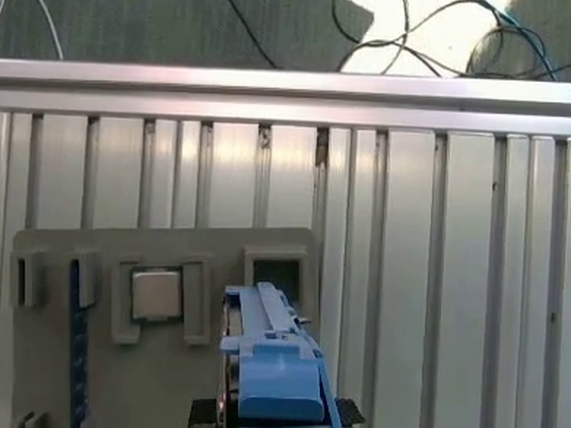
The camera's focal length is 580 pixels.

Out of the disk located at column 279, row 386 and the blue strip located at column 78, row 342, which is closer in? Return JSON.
{"value": "disk"}
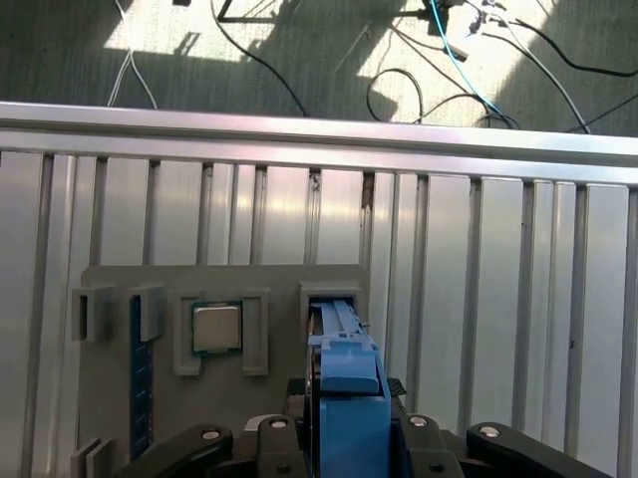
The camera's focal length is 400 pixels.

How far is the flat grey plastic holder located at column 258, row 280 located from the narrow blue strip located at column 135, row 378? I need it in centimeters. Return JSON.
{"value_cm": 10.3}
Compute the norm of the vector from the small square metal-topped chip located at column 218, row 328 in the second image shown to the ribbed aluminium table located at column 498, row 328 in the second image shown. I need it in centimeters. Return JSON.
{"value_cm": 20.4}
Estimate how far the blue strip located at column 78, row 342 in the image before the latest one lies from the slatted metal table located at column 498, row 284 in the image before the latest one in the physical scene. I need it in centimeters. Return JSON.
{"value_cm": 28.3}
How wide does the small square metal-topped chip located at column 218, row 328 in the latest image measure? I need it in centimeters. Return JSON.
{"value_cm": 3.2}
